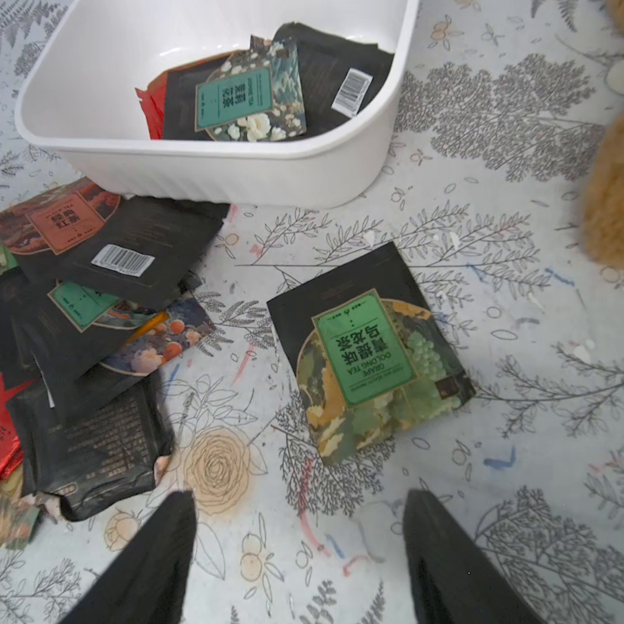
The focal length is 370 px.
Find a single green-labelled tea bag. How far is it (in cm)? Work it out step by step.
Position in the image: (371, 351)
Edge pixels: (326, 273), (400, 429)
Size in the image = sqrt((400 - 326)^2 + (429 - 273)^2) = 173 px
Physical size ≈ 8.6 cm
Depth = focal length * physical size / size in the image = 370 * 8.6 / 173 = 18.4 cm
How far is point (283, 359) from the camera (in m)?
0.205
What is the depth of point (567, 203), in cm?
19.7
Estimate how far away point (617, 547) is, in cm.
14.3
